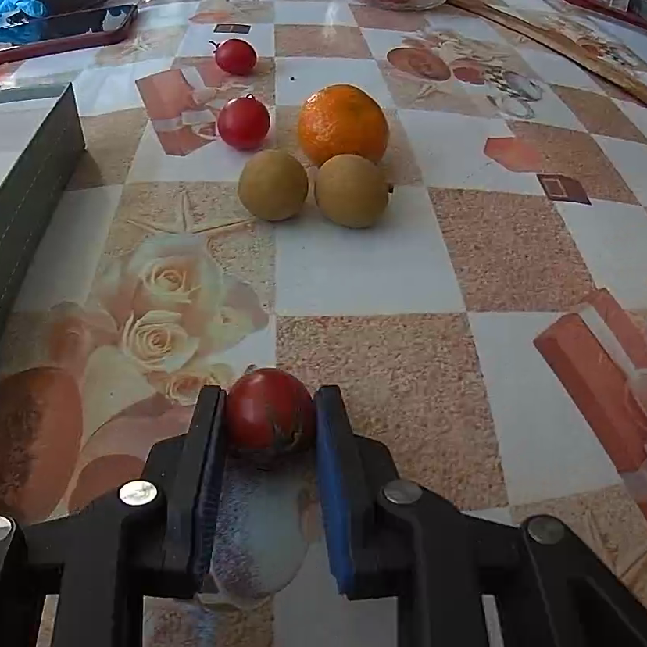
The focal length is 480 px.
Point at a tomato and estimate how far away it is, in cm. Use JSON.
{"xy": [269, 424], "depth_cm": 10.5}
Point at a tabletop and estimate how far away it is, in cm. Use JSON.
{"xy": [358, 287], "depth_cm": 15.6}
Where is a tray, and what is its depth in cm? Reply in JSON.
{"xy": [22, 209], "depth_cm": 15.3}
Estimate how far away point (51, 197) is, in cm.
17.8
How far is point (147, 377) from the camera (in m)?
0.134
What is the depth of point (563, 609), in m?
0.045
